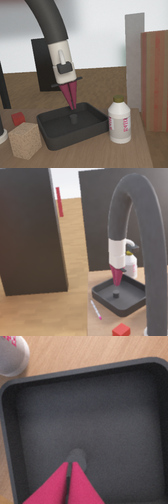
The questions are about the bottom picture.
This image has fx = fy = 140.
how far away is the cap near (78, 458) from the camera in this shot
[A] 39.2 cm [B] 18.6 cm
B

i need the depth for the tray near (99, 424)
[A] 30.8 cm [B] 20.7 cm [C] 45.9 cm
B

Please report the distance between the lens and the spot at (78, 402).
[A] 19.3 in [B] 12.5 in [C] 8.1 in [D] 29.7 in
C

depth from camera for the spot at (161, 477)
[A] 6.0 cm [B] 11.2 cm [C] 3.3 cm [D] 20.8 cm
D

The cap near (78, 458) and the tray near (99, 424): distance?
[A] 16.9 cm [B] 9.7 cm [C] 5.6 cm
C

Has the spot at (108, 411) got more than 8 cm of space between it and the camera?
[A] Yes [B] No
A

